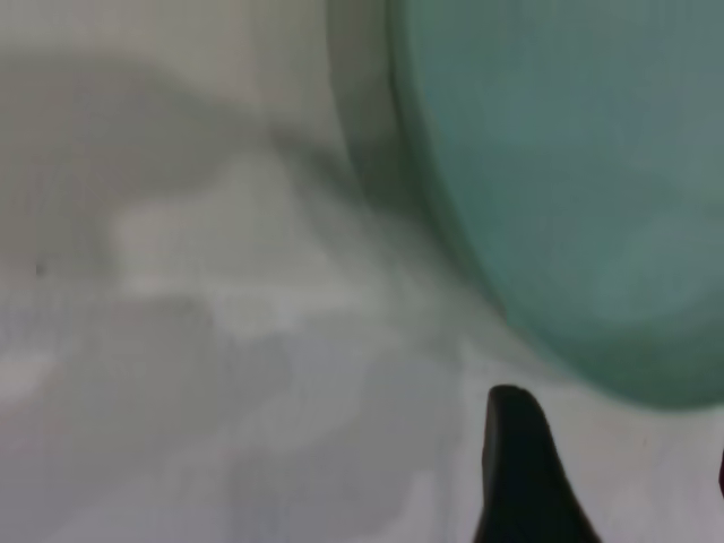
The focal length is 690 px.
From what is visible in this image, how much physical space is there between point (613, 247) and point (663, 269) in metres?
0.023

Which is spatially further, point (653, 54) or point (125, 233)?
point (653, 54)

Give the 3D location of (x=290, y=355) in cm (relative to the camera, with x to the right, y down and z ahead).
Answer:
(-1.8, 1.7, 15.8)

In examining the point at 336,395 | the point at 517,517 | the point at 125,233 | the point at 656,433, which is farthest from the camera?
the point at 656,433

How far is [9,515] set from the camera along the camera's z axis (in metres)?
0.133

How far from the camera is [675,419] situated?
0.230 meters

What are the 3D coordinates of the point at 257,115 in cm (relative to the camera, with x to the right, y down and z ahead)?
(-2.4, -3.5, 14.8)

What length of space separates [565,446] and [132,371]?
0.127m

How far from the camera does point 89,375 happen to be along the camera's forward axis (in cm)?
13.7

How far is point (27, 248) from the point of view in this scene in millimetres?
129

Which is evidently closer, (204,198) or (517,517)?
(517,517)

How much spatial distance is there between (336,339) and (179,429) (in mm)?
40

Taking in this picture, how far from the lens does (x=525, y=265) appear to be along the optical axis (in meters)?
0.182

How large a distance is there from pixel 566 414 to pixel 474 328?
45 mm

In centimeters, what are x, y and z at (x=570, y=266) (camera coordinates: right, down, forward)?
(5.5, -0.4, 19.0)

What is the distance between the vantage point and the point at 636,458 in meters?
0.222

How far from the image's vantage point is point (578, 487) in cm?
21.1

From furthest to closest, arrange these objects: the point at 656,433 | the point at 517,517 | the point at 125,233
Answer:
the point at 656,433, the point at 125,233, the point at 517,517

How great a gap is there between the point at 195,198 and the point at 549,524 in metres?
0.094

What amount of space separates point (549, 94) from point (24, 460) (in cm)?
14.6

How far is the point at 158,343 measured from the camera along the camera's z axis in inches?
5.64

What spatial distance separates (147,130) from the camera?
13.7 cm

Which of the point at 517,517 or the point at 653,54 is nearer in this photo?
the point at 517,517
